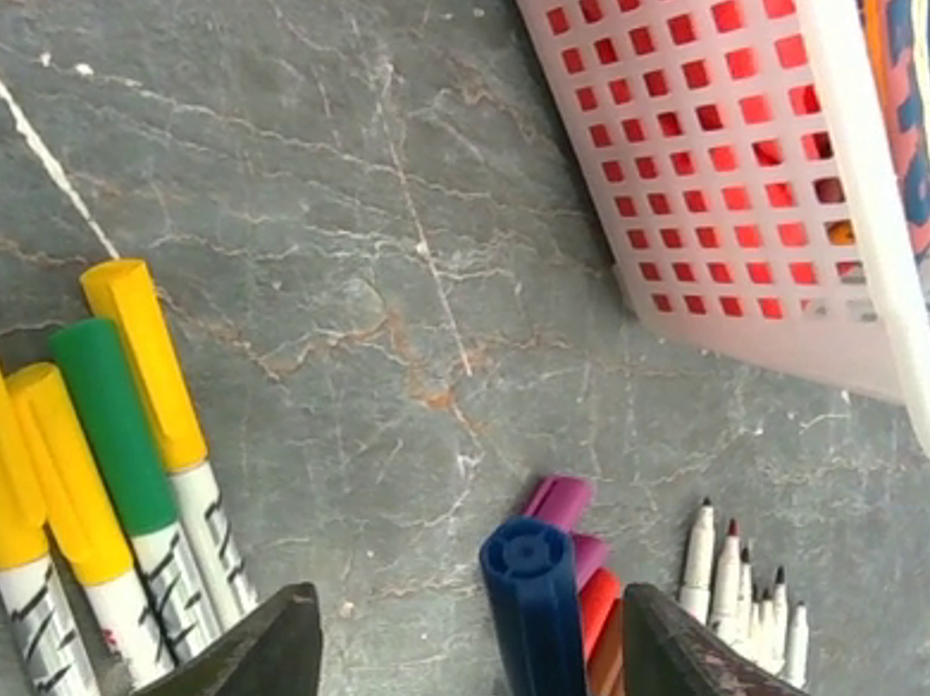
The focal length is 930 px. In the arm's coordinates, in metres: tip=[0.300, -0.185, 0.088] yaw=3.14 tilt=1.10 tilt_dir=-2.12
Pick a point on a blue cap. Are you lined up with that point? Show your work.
Blue cap: at (528, 556)
Where the gripper would land, going straight down: (245, 574)
Error right in the image ≈ -0.013 m, after correcting for the viewing angle (in raw pixels, the point is right of the landing spot)
Error up in the image ≈ 0.010 m
Image right, in the arm's axes = (cos(yaw), sin(yaw)) = (cos(3.14), sin(3.14)) = (-1.000, 0.002)
Image up, in the arm's axes = (-sin(yaw), cos(yaw)) = (-0.002, -1.000)
Move = error right · image right + error up · image up = -0.013 · (-1.000, 0.002) + 0.010 · (-0.002, -1.000) = (0.013, -0.010) m
New position = tip + move = (0.300, -0.185) + (0.013, -0.010) = (0.313, -0.195) m
Distance to move = √(0.013² + (-0.010)²) = 0.016 m
Lined up (within 0.02 m)? 0.016 < 0.02, so yes
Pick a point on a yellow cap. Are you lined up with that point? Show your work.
Yellow cap: at (82, 520)
Where the gripper would land, going straight down: (245, 574)
Error right in the image ≈ -0.034 m
Error up in the image ≈ 0.013 m
Image right, in the arm's axes = (cos(yaw), sin(yaw)) = (cos(3.14), sin(3.14)) = (-1.000, 0.002)
Image up, in the arm's axes = (-sin(yaw), cos(yaw)) = (-0.002, -1.000)
Move = error right · image right + error up · image up = -0.034 · (-1.000, 0.002) + 0.013 · (-0.002, -1.000) = (0.034, -0.013) m
New position = tip + move = (0.300, -0.185) + (0.034, -0.013) = (0.334, -0.198) m
Distance to move = √(0.034² + (-0.013)²) = 0.036 m
Lined up (within 0.02 m)? 0.036 ≥ 0.02, so no
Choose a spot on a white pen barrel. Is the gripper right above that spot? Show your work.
White pen barrel: at (51, 647)
Where the gripper would land, going straight down: (245, 574)
Error right in the image ≈ -0.040 m
Error up in the image ≈ -0.010 m
Image right, in the arm's axes = (cos(yaw), sin(yaw)) = (cos(3.14), sin(3.14)) = (-1.000, 0.002)
Image up, in the arm's axes = (-sin(yaw), cos(yaw)) = (-0.002, -1.000)
Move = error right · image right + error up · image up = -0.040 · (-1.000, 0.002) + (-0.010) · (-0.002, -1.000) = (0.040, 0.010) m
New position = tip + move = (0.300, -0.185) + (0.040, 0.010) = (0.340, -0.175) m
Distance to move = √(0.040² + 0.010²) = 0.041 m
Lined up (within 0.02 m)? 0.041 ≥ 0.02, so no
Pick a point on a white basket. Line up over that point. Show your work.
White basket: at (640, 3)
Where the gripper would land, going straight down: (245, 574)
Error right in the image ≈ 0.076 m
Error up in the image ≈ 0.129 m
Image right, in the arm's axes = (cos(yaw), sin(yaw)) = (cos(3.14), sin(3.14)) = (-1.000, 0.002)
Image up, in the arm's axes = (-sin(yaw), cos(yaw)) = (-0.002, -1.000)
Move = error right · image right + error up · image up = 0.076 · (-1.000, 0.002) + 0.129 · (-0.002, -1.000) = (-0.076, -0.129) m
New position = tip + move = (0.300, -0.185) + (-0.076, -0.129) = (0.224, -0.314) m
Distance to move = √((-0.076)² + (-0.129)²) = 0.150 m
Lined up to begin with (within 0.02 m)? 0.150 ≥ 0.02, so no
